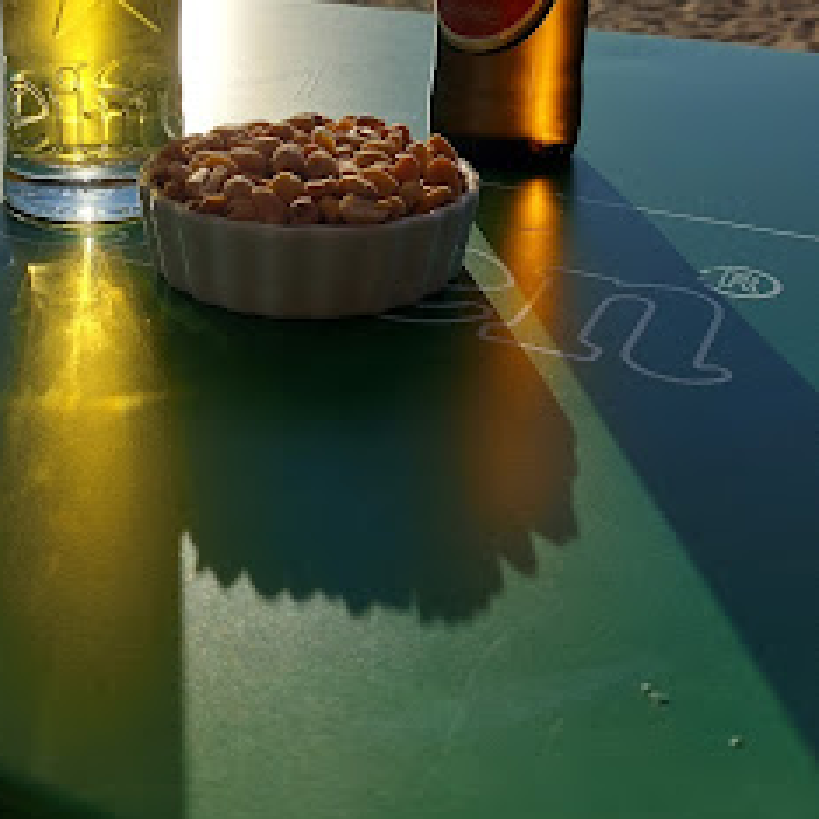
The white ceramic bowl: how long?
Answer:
0.080m.
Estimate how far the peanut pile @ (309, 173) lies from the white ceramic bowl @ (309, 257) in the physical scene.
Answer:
0.032m.
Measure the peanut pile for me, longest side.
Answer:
0.085m.
